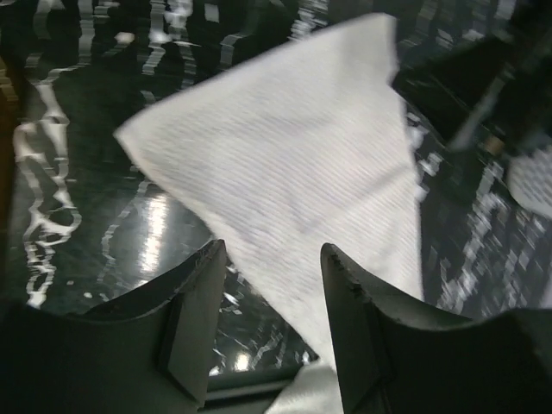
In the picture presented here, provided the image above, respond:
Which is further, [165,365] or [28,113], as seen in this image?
[28,113]

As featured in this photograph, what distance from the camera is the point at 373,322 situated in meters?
0.072

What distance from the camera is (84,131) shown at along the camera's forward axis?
21.1 cm

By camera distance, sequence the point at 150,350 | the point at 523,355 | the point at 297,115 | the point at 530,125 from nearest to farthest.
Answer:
the point at 523,355, the point at 150,350, the point at 530,125, the point at 297,115

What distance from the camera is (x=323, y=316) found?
1.132 feet

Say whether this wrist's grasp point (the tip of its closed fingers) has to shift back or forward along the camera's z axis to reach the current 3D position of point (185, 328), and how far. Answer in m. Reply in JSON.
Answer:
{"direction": "back", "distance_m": 0.061}

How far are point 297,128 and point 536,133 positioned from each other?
6.25 inches

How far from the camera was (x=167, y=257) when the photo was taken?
0.258 metres

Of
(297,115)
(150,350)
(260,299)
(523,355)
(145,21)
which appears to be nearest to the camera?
(523,355)

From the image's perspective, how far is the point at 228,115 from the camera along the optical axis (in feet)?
0.811

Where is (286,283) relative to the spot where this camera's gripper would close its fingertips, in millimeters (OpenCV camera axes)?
(11, 49, 167)

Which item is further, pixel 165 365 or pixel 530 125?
pixel 530 125

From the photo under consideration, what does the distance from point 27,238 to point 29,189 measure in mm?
33

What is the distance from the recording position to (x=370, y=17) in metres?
0.279

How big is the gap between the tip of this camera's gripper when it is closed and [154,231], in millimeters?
133

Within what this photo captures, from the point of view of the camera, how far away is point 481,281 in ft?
1.539

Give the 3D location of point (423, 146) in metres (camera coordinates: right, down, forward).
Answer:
(0.151, -0.066, 0.346)

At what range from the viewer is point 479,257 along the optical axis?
0.449 m

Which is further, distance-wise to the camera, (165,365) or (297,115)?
(297,115)

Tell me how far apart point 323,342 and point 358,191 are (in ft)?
0.540

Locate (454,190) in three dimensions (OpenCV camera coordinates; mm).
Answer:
(205, -23, 387)

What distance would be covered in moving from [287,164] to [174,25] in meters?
0.129

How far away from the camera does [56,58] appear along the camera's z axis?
19.5 centimetres

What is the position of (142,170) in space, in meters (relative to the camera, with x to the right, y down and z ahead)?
(-0.094, -0.028, 0.233)

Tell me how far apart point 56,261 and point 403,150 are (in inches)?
12.25

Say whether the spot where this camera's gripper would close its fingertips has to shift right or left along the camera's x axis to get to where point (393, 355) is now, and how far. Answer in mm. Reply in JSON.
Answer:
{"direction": "right", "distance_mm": 23}

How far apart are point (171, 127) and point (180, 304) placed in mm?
177
